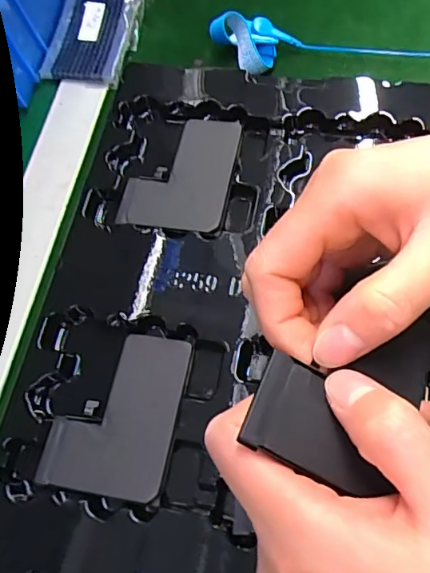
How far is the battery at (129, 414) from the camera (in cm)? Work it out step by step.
Opposite edges: (133, 335), (95, 496)
Actual size ≈ 8.1 cm
Size in pixels = √((133 − 95)² + (496 − 335)²) = 165 px
Focal length ≈ 510 px
Distance from the camera = focal length × actual size ÷ size in pixels = 510 × 8.1 ÷ 165 = 25.0 cm
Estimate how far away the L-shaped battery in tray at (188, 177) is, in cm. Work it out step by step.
Opposite edges: (116, 223), (240, 124)
Actual size ≈ 9.3 cm
Size in pixels = √((240 − 116)² + (223 − 124)²) = 159 px
Distance from the camera = focal length × actual size ÷ size in pixels = 510 × 9.3 ÷ 159 = 29.8 cm
